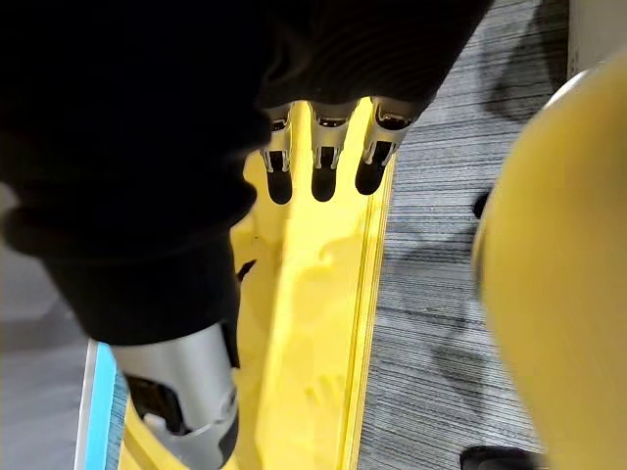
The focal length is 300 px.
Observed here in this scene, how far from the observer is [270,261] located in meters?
0.492

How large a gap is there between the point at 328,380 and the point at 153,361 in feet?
1.363

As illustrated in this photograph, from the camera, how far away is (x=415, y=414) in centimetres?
55.4

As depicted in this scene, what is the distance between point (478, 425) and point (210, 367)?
61.0 cm

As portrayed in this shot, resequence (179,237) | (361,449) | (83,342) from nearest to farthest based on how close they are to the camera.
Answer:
(179,237)
(361,449)
(83,342)

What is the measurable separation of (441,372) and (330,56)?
0.602 m

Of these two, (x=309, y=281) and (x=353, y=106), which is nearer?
(x=353, y=106)

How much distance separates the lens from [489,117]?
52.0 centimetres

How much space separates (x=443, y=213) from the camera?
0.552m

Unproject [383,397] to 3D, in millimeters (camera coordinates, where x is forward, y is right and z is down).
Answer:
(582, 154, 300)

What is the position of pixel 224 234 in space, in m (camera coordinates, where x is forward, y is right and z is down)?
(0.064, -0.017, -0.002)

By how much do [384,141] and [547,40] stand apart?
59.4cm

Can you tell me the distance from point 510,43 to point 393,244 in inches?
15.65

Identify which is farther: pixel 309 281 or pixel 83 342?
pixel 83 342

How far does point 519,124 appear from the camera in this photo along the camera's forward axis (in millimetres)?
499

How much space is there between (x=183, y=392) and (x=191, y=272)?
0.103 ft

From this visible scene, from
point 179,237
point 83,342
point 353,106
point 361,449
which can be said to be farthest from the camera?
point 83,342

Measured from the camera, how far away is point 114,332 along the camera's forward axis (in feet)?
0.198

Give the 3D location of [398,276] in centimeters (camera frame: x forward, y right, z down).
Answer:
(58.6, 18.4, 6.3)

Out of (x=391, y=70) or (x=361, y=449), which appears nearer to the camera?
(x=391, y=70)

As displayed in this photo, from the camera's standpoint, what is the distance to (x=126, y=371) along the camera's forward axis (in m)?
0.067

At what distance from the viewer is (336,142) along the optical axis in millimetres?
131

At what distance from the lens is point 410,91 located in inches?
2.88
